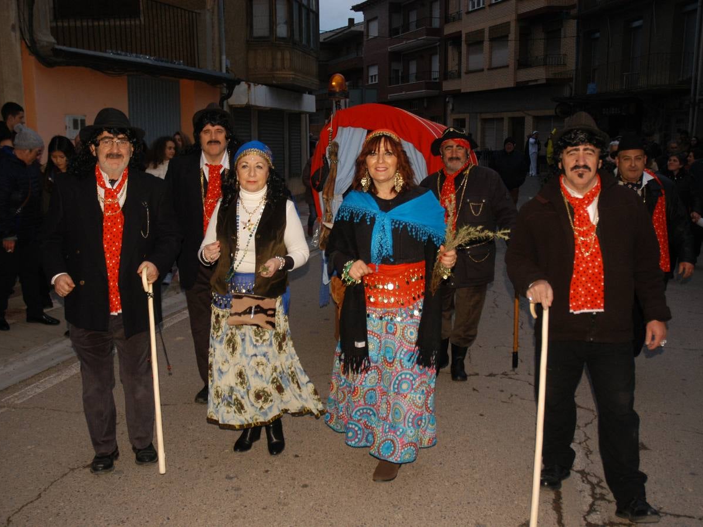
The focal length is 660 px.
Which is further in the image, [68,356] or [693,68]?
[693,68]

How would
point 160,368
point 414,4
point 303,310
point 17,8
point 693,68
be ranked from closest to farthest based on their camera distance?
1. point 160,368
2. point 303,310
3. point 17,8
4. point 693,68
5. point 414,4

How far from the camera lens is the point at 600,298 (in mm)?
3523

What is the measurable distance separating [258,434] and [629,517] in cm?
241

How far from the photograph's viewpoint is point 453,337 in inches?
231

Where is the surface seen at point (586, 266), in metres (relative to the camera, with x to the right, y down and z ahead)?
(1.27, 0.02, 3.55)

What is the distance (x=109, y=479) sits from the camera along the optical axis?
4103mm

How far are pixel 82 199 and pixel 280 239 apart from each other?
3.97ft

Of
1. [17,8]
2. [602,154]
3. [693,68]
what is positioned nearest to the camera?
[602,154]

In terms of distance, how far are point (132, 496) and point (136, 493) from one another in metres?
0.03

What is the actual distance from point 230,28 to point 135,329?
1646 centimetres

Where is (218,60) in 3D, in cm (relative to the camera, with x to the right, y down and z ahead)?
(-345, -529, 1733)

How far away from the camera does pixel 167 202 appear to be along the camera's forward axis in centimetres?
433

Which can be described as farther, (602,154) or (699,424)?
(699,424)

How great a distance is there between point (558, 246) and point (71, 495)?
3.13 m

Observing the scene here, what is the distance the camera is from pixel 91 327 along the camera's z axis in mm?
4009

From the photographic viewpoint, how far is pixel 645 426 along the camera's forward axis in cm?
483

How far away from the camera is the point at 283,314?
4.44 metres

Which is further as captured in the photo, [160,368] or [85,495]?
[160,368]

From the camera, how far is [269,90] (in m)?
20.7

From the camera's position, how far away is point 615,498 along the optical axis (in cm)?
364

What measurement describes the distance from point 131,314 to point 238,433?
1242 millimetres

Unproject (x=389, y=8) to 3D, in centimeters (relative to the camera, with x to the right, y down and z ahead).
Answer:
(285, -1922, 4988)
